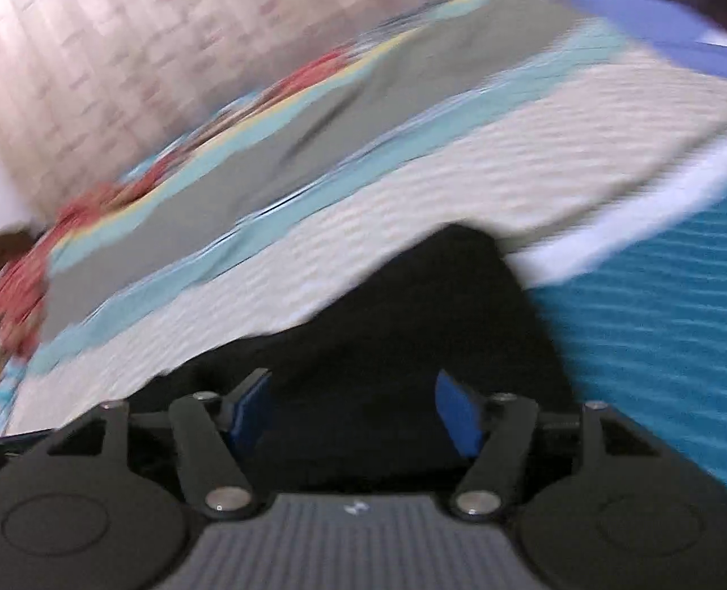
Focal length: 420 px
[INFO] depth at the spot at (34, 226): 1.318 m
[INFO] the spot at (664, 55) depth (from camera): 0.337 m
[INFO] the spot at (611, 38) to the spot at (34, 226) straight line: 1.890 m
[INFO] Distance (the spot at (664, 55), the spot at (415, 193)): 0.351 m
[INFO] measured distance the spot at (696, 332) to the spot at (344, 12): 1.349 m
[INFO] the spot at (611, 38) observed depth: 0.426 m
